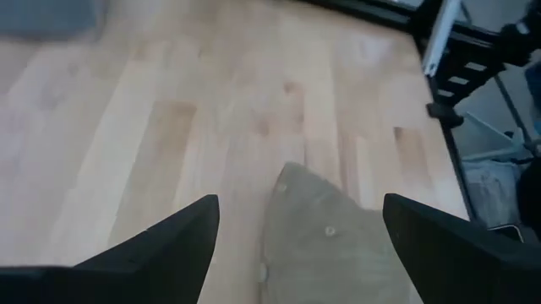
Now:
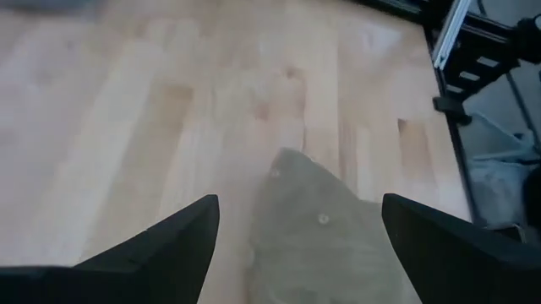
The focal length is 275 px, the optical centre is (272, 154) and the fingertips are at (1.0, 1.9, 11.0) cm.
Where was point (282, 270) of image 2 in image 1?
[294, 283]
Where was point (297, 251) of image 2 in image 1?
[307, 263]
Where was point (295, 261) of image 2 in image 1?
[305, 273]
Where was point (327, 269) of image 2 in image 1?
[336, 280]
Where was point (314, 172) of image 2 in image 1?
[317, 185]
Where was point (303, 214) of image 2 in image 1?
[311, 227]
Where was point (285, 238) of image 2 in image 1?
[294, 251]
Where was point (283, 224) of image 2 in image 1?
[292, 237]
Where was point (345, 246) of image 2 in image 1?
[352, 257]
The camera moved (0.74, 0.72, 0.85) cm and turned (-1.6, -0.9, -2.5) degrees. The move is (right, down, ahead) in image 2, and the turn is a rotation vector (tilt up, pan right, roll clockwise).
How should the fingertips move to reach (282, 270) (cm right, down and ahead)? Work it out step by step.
In image 1: (294, 283)
Lens distortion: small, but the point shifts too little to triangulate reliably
Depth by eye: about 18.8 cm
Right of the camera = (x - centre x) * depth / focal length = (282 - 272) * 18.8 / 275 = 0.7 cm
Down from the camera = (y - centre y) * depth / focal length = (270 - 154) * 18.8 / 275 = 7.9 cm
From the fingertips = (right, down, depth) - fingertips = (0.7, 7.9, 18.8) - (1.0, 1.9, 11.0) = (-0.3, 6.0, 7.8) cm
Would closing now pinch that exact spot? no
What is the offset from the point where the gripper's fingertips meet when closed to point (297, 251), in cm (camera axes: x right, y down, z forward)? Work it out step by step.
In image 1: (307, 263)
Lens distortion: small
Corrected for the turn = (307, 263) rotated by (1.6, 0.9, 2.5) degrees = (306, 256)
Disparity in x = 306 - 297 = 9 px, too small to triangulate
Depth by eye: about 19.2 cm
Right of the camera = (x - centre x) * depth / focal length = (297 - 272) * 19.2 / 275 = 1.7 cm
Down from the camera = (y - centre y) * depth / focal length = (251 - 154) * 19.2 / 275 = 6.8 cm
From the fingertips = (right, down, depth) - fingertips = (1.7, 6.8, 19.2) - (1.0, 1.9, 11.0) = (0.7, 4.9, 8.2) cm
Would closing now pinch that exact spot? no
